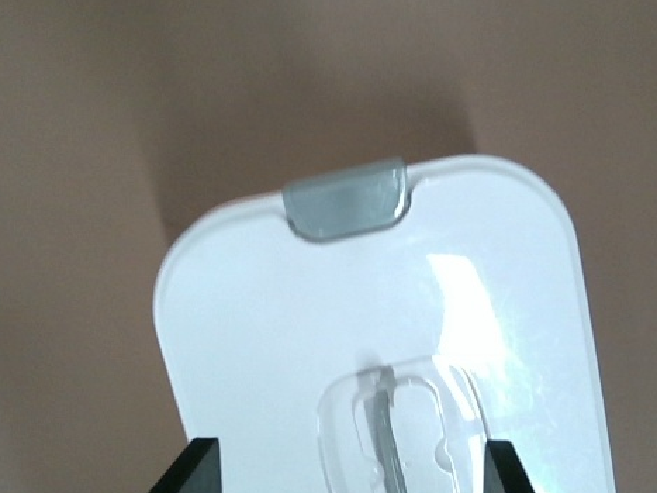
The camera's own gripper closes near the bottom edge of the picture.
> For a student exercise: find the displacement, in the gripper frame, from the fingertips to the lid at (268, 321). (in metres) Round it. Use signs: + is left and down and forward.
[+0.05, -0.02, +0.14]
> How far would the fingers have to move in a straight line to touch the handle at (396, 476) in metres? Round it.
0.17
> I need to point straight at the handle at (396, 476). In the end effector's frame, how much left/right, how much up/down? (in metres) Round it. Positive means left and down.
[-0.02, +0.07]
